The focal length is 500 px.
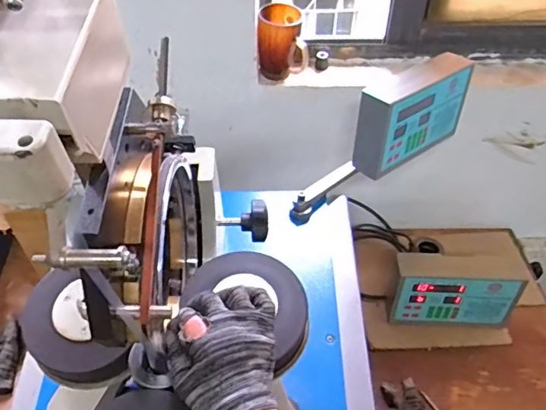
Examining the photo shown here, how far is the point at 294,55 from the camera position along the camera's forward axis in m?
0.923

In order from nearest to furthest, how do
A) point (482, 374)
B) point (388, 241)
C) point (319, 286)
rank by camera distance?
point (319, 286)
point (482, 374)
point (388, 241)

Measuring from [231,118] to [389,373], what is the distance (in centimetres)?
57.1

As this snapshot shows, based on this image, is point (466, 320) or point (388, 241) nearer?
point (466, 320)

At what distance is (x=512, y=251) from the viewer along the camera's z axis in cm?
108.3

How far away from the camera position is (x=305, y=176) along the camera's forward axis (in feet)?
3.440

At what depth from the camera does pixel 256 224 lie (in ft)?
2.375

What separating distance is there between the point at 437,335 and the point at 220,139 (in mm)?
575

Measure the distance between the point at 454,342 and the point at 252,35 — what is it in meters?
0.683

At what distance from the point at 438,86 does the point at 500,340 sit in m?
0.498

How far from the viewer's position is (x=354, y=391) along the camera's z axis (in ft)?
2.258

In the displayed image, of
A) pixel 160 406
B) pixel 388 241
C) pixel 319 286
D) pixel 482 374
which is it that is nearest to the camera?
pixel 160 406

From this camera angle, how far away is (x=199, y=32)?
0.860 meters

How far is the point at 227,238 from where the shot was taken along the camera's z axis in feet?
2.743

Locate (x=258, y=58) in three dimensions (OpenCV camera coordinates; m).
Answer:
(-0.026, -0.266, 0.904)

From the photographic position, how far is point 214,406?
42.9cm

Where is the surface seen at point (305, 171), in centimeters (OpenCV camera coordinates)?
(6.8, -6.9, 104.3)

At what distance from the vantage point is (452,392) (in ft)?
2.962

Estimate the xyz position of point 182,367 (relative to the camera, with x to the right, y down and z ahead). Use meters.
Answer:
(-0.082, 0.148, 0.452)

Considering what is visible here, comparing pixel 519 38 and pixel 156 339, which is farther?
pixel 519 38

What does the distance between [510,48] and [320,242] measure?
53.3cm

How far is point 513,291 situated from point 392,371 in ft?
0.858
